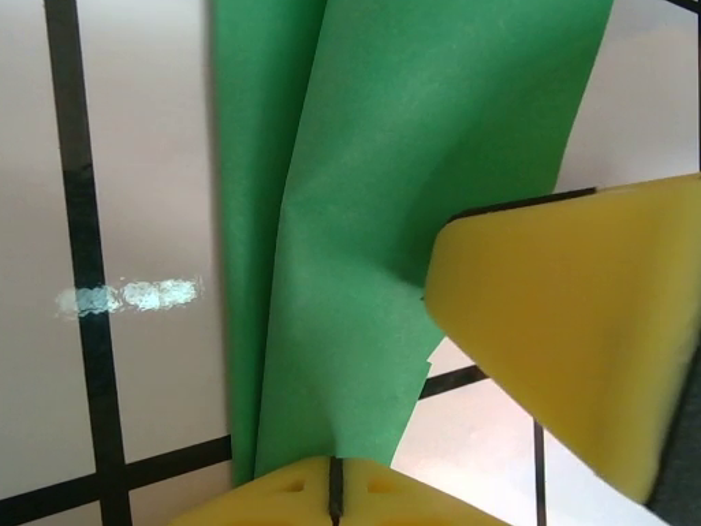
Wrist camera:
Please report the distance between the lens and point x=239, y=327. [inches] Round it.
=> about 3 in
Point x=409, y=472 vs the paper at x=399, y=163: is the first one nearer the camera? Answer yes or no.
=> no
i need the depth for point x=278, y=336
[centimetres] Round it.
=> about 8 cm
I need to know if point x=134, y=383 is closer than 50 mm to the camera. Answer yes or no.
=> no
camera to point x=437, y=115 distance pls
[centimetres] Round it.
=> about 9 cm
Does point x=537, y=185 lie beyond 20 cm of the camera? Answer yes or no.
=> no
